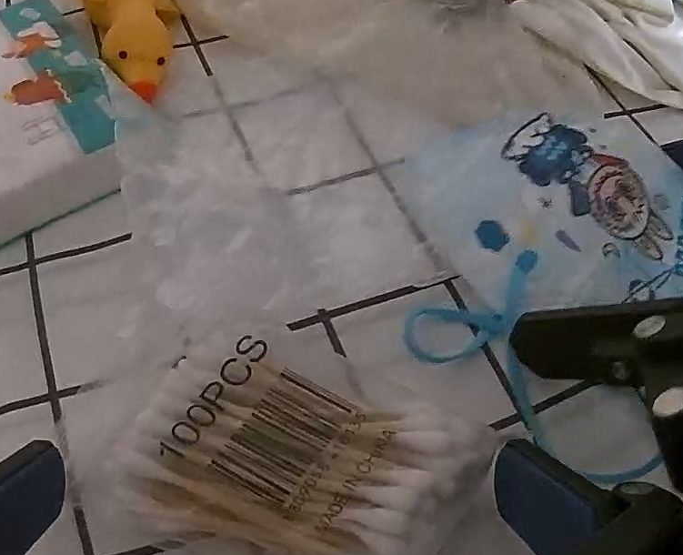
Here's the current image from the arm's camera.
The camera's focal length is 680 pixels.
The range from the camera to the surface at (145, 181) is 21.0 cm.
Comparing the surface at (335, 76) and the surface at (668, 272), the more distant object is the surface at (335, 76).
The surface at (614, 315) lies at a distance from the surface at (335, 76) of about 15.3 cm.
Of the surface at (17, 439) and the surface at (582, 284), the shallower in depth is the surface at (17, 439).
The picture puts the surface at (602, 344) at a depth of 15.0 cm.
